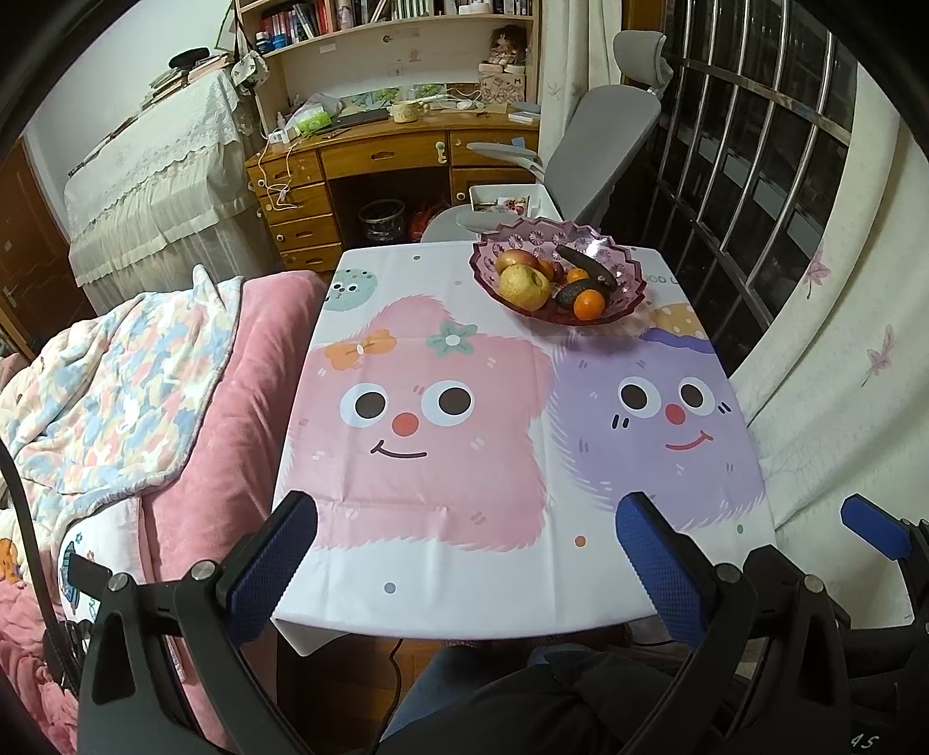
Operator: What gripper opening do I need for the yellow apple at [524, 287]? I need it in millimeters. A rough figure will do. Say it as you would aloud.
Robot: Seventy-two millimetres.
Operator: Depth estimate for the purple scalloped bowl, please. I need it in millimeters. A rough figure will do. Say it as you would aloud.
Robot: Five hundred eighty-two millimetres.
